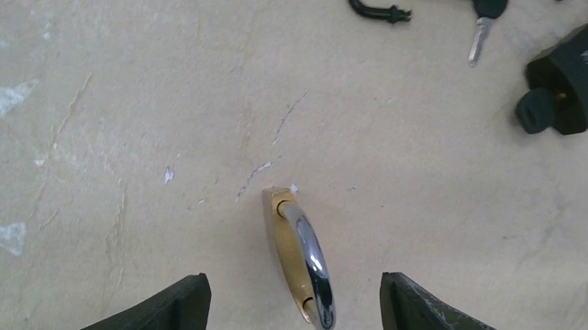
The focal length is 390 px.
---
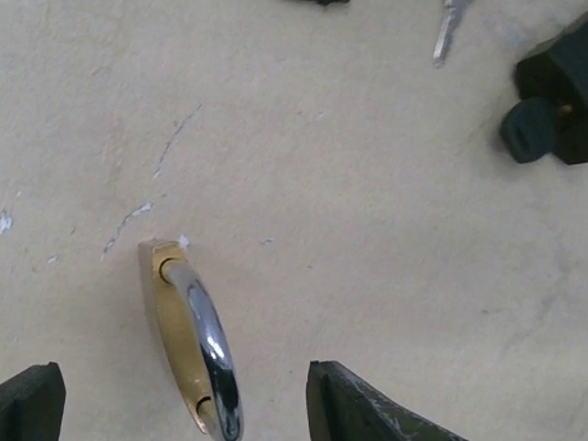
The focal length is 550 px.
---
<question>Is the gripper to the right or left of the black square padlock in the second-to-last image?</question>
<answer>left</answer>
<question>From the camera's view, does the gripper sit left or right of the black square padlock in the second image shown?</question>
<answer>left</answer>
